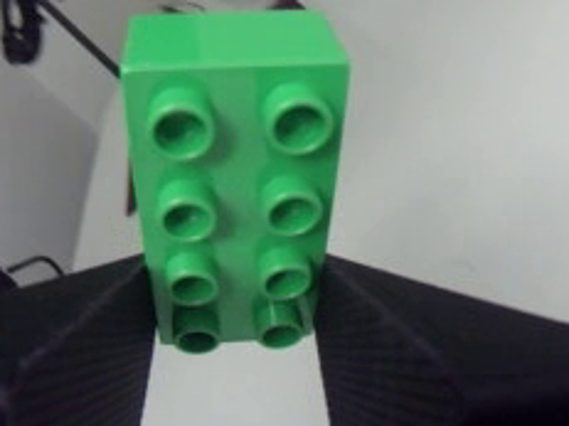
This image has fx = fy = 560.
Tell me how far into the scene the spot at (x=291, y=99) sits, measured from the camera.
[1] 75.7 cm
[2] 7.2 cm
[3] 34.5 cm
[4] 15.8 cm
[2]
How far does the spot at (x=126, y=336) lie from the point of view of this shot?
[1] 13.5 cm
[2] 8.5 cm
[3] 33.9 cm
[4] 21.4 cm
[2]
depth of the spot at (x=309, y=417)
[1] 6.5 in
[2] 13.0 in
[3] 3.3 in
[2]
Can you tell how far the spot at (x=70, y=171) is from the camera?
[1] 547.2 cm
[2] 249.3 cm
[2]
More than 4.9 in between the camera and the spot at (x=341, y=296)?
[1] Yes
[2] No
[2]
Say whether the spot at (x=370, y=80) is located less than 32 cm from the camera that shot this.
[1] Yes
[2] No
[2]
